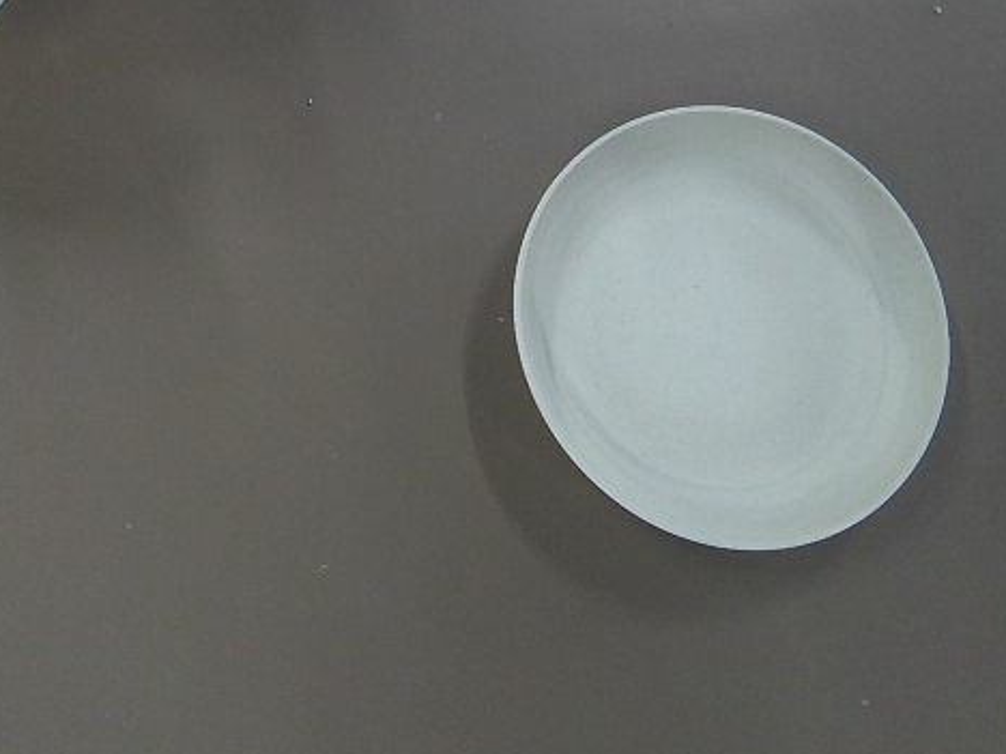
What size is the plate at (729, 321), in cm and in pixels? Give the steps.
True span ≈ 20.0 cm
Edges: (569, 165), (894, 490)
Span in pixels = sqrt((894 - 569)^2 + (490 - 165)^2) = 460 px
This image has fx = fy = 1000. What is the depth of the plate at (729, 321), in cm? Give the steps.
Distance = focal length * true span / span in pixels = 1000 * 20.0 / 460 = 43.5 cm
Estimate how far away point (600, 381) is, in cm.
44.5
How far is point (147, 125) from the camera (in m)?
0.452
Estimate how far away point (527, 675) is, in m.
0.415
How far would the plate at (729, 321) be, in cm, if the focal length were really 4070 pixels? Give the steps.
Distance = focal length * true span / span in pixels = 4070 * 20.0 / 460 = 177.0 cm
